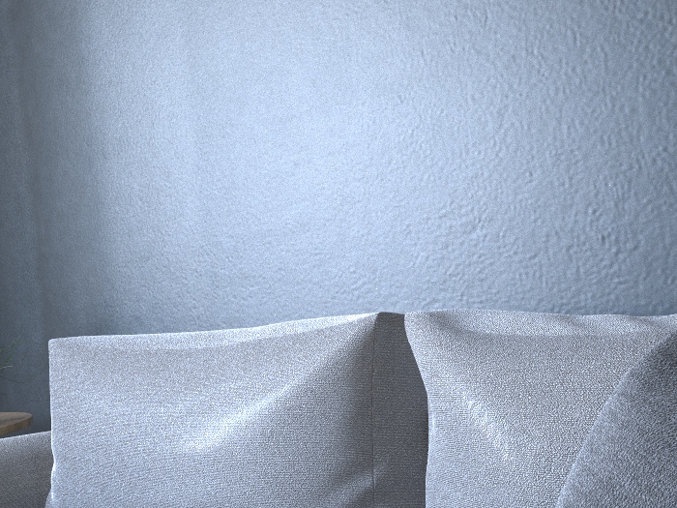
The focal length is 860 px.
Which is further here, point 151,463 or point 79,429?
point 79,429

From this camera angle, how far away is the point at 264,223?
5.62 feet

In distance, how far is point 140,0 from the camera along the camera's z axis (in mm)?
1953

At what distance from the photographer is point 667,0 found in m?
1.18

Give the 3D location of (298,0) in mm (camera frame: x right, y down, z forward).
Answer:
(-76, -479, 1631)

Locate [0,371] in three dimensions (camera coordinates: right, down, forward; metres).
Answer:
(-0.98, 0.34, 2.45)

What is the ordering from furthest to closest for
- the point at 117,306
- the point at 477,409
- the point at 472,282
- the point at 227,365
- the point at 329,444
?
the point at 117,306, the point at 472,282, the point at 227,365, the point at 329,444, the point at 477,409

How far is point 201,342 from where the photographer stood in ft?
4.70

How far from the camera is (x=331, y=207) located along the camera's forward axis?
5.23 feet

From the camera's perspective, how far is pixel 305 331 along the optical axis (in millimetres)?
1243

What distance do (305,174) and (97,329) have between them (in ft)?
2.61

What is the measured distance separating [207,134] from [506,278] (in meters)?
0.77

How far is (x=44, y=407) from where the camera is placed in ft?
7.53

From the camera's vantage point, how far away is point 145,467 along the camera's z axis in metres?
1.32

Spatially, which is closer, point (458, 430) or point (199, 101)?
point (458, 430)

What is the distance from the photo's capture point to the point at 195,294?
186 centimetres

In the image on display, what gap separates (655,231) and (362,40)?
2.04ft

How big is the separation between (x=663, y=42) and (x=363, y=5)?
1.79 feet

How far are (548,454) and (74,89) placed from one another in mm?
1662

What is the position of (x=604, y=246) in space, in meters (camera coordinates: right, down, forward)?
(0.38, -0.01, 1.25)

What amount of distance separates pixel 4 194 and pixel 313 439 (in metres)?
1.60

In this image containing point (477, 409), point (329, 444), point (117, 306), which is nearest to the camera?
point (477, 409)

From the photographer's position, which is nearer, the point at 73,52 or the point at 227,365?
the point at 227,365
